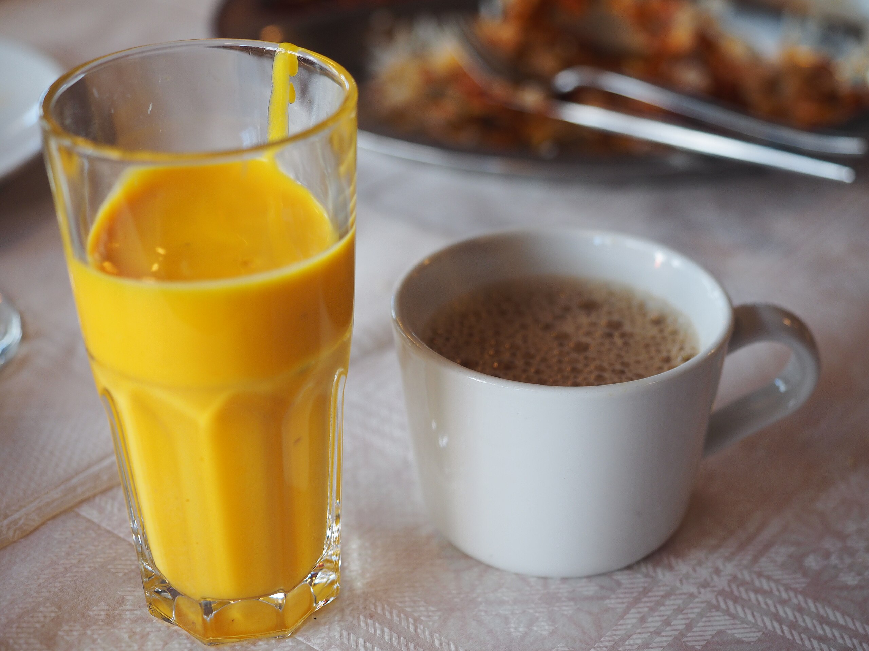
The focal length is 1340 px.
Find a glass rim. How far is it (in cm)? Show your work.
Location: (190, 155)
Opposite edges: (39, 116), (357, 93)
Size in the image = sqrt((357 - 39)^2 + (116 - 93)^2) = 319 px
Real size: about 7.0 cm
Depth = focal length * real size / size in the image = 1340 * 7.0 / 319 = 29.4 cm
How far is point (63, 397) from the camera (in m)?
0.425
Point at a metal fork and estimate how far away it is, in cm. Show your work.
Location: (625, 121)
Opposite edges: (444, 42), (851, 180)
Size in the image = sqrt((851 - 444)^2 + (180 - 42)^2) = 430 px
Real size: about 17.7 cm
Depth = focal length * real size / size in the image = 1340 * 17.7 / 430 = 55.2 cm
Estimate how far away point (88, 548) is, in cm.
36.7
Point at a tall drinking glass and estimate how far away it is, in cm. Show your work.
Location: (216, 313)
Opposite edges: (189, 44), (246, 634)
Size in the image = sqrt((246 - 189)^2 + (634 - 44)^2) = 593 px
Real size: about 13.9 cm
Depth = focal length * real size / size in the image = 1340 * 13.9 / 593 = 31.4 cm
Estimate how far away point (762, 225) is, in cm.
53.7
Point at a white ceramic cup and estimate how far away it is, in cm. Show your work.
Location: (579, 434)
Opposite edges: (416, 462), (812, 340)
Size in the image = sqrt((812 - 416)^2 + (462 - 340)^2) = 414 px
Real size: about 10.8 cm
Depth = focal length * real size / size in the image = 1340 * 10.8 / 414 = 35.0 cm
